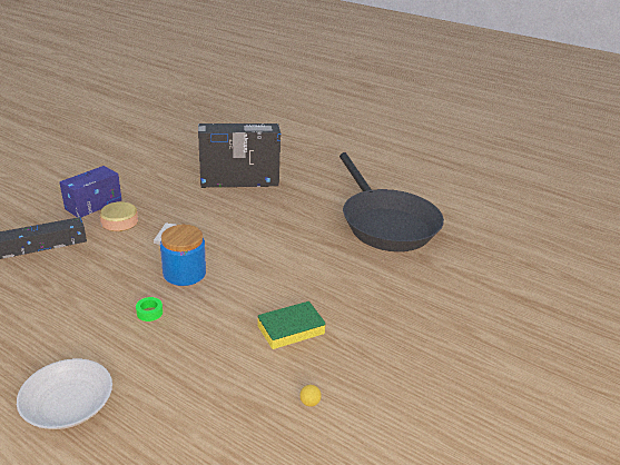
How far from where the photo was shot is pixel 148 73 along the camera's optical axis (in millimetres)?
2292

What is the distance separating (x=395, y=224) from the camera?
4.787 feet

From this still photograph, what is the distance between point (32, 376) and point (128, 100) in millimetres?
1316

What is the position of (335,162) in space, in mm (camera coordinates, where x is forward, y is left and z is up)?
(1734, -75, 203)

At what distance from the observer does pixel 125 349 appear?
1048mm

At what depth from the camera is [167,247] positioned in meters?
1.16

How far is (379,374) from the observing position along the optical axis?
1038mm

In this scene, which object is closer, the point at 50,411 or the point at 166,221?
the point at 50,411

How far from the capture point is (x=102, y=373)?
966mm

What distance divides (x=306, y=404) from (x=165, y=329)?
0.32 meters

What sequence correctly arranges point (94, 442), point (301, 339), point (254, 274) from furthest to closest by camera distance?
point (254, 274)
point (301, 339)
point (94, 442)

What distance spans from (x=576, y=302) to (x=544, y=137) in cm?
89.8

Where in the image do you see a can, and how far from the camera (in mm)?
(118, 216), 1354 mm

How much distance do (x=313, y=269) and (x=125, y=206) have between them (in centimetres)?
47.9

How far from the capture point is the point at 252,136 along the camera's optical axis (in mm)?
1502

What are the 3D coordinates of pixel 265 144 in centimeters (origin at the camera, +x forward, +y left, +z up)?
(152.0, 11.4, 22.7)

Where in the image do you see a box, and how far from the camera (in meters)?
(239, 155), 1.526 meters

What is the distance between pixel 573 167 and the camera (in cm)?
180.4

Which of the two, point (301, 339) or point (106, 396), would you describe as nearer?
point (106, 396)
